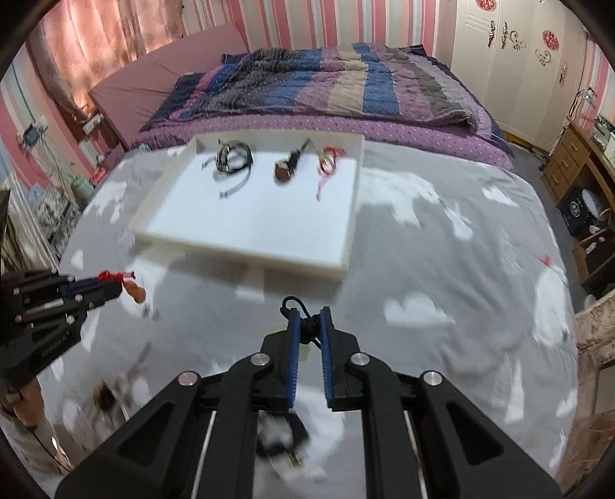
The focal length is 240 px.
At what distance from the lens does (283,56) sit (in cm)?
126.1

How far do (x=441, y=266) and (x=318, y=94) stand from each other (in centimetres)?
106.3

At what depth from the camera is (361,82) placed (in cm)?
103.3

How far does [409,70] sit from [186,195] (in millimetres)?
1704

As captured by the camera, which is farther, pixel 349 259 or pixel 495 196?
pixel 495 196

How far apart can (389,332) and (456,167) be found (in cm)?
31.1

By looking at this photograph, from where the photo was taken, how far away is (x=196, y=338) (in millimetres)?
235

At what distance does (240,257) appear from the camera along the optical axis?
0.869ft

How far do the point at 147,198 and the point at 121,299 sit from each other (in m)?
0.168

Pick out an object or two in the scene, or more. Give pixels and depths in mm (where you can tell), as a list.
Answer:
- dark cord [285, 171]
- red cord bracelet [329, 161]
- orange pendant [135, 294]: 175 mm
- black cord [308, 324]

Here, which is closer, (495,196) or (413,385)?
(413,385)

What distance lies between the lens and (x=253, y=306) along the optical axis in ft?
0.824

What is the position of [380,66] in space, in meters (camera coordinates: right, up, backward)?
(0.493, 1.269, -1.198)

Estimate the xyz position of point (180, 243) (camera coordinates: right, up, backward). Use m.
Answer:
(-0.163, 0.011, -0.273)

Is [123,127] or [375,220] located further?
[123,127]

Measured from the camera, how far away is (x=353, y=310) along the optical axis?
241 millimetres

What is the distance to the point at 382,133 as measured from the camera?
86.0cm

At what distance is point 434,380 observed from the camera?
0.057m
